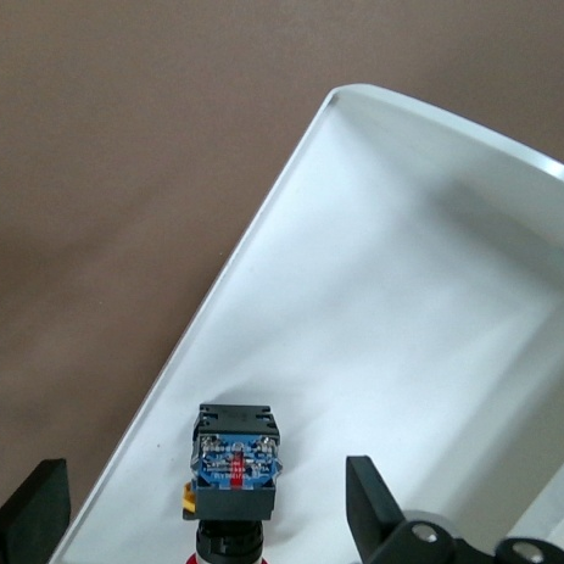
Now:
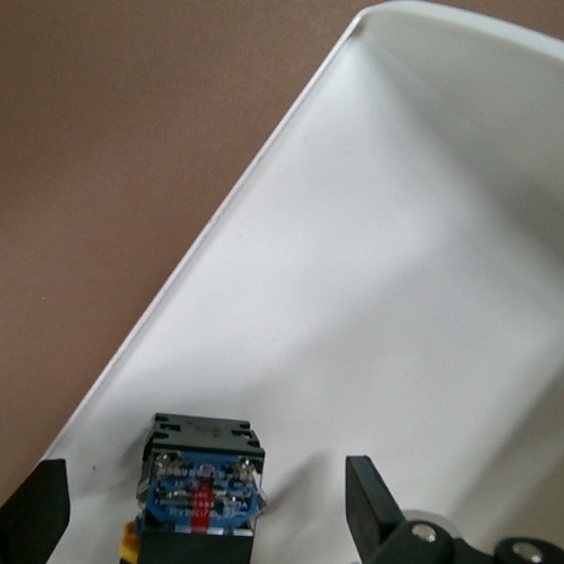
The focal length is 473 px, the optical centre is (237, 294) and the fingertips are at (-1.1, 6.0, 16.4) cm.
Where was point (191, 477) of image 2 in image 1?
[228, 452]
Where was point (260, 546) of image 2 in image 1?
[280, 495]
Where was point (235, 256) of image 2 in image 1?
[250, 289]
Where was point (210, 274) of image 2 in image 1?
[232, 305]
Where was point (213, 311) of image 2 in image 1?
[237, 330]
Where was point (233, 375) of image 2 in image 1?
[256, 375]
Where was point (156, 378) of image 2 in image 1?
[198, 378]
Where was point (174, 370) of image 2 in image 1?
[212, 376]
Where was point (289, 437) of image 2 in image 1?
[300, 416]
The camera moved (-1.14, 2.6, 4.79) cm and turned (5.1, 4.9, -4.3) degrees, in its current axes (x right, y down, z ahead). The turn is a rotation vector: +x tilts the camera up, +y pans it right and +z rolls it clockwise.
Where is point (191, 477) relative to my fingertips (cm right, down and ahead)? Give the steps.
Match in image 1: (228, 452)
Lens distortion: small, but the point shifts too little to triangulate reliably
Estimated depth ≈ 13.1 cm
Right of the camera = (x − centre x) × depth ÷ focal length = (191 − 237) × 13.1 ÷ 473 = -1.3 cm
Down from the camera = (y − centre y) × depth ÷ focal length = (477 − 294) × 13.1 ÷ 473 = 5.1 cm
From the fingertips = (right, down, depth) − fingertips = (-1.3, 5.1, 13.1) − (-1.1, 6.0, 16.4) = (-0.2, -0.9, -3.3) cm
Between the fingers? maybe
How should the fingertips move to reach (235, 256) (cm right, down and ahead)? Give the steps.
Match in image 1: (250, 289)
Lens distortion: small
Corrected for the turn = (250, 289) rotated by (-5.1, -4.9, 4.3) degrees = (208, 331)
Disparity in y = 331 − 256 = 75 px
Pixels from centre = 331 − 294 = 37 px
Depth = (focal length × move down − pixels from centre × move ahead) ÷ disparity = (473 × 2.6 − 37 × 4.79) ÷ 75 = (1229.8 − 177.23) ÷ 75 = 1052.57 ÷ 75 = 14.0 cm
Right of the camera = (x − centre x) × depth ÷ focal length = (235 − 237) × 14.0 ÷ 473 = -0.1 cm
Down from the camera = (y − centre y) × depth ÷ focal length = (256 − 294) × 14.0 ÷ 473 = -1.1 cm
From the fingertips = (right, down, depth) − fingertips = (-0.1, -1.1, 14.0) − (-1.1, 6.0, 16.4) = (1.0, -7.1, -2.4) cm
Between the fingers? no
